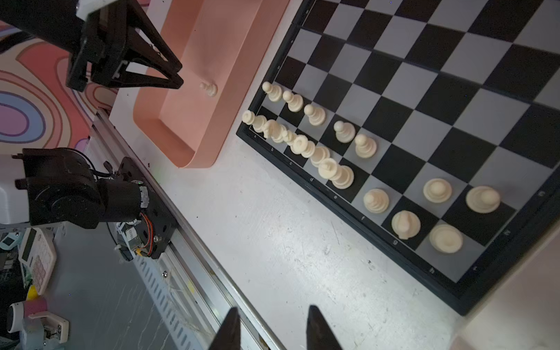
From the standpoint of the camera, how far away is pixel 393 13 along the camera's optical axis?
20.2 cm

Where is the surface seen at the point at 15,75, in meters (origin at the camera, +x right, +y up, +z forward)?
(-0.503, 0.177, 0.430)

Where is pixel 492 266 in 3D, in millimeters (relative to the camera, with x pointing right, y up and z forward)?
(130, -53, 146)

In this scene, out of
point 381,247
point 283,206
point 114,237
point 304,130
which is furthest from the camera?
point 114,237

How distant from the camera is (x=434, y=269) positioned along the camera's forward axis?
162 millimetres

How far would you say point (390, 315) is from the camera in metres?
0.188

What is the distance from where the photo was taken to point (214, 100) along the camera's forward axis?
1.084 ft

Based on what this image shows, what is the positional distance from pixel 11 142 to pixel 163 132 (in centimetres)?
38.4

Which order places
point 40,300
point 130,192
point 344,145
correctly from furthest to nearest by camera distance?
1. point 40,300
2. point 130,192
3. point 344,145

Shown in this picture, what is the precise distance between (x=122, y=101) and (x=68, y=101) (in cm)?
13.0

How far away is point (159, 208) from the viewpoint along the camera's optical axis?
1.152ft

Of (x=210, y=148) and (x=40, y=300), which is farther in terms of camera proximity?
(x=40, y=300)

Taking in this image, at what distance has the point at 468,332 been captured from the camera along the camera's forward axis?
0.529 feet

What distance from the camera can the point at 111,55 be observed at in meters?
0.208

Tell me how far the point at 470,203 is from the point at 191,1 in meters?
0.430

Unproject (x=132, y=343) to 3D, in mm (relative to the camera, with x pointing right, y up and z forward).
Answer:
(-236, -253, 352)

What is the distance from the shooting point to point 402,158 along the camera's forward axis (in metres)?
0.182

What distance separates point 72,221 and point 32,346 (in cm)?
38.4

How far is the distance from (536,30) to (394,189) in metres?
0.121

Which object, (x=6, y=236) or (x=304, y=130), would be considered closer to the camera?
(x=304, y=130)

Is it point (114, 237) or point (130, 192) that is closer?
point (130, 192)

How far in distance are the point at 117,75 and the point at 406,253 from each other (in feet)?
1.016

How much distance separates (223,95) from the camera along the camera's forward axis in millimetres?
273
